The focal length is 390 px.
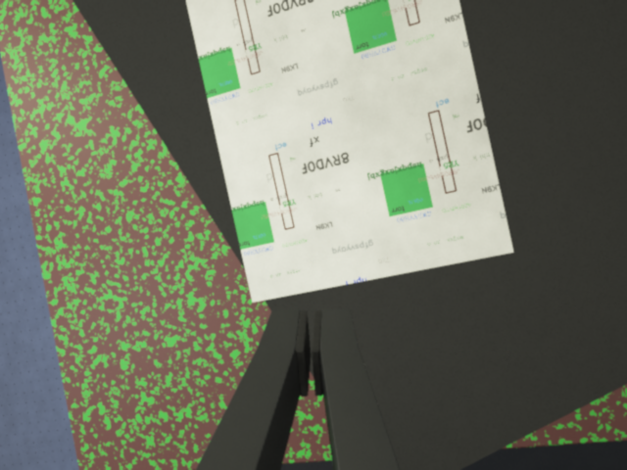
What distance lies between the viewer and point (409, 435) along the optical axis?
30.2 centimetres

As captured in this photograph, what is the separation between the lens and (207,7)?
325 millimetres

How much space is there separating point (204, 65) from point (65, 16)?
0.144 m

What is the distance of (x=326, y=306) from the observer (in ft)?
1.028

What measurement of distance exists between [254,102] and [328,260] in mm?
144

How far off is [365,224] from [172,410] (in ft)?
0.781

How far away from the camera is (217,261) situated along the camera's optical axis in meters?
0.334

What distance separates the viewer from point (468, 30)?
0.917ft

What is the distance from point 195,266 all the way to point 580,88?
1.074ft

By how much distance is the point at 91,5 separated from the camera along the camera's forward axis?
0.350 meters

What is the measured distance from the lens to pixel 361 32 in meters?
0.297

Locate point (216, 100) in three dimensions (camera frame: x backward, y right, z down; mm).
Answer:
(-327, -81, -112)

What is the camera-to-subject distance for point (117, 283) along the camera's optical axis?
35.7 cm

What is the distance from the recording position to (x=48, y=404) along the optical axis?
4.897 feet

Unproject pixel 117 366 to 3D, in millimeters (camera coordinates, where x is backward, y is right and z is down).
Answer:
(-361, -178, 120)

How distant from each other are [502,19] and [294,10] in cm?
15.8

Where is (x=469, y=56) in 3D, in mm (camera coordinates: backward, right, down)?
(-280, 116, -132)
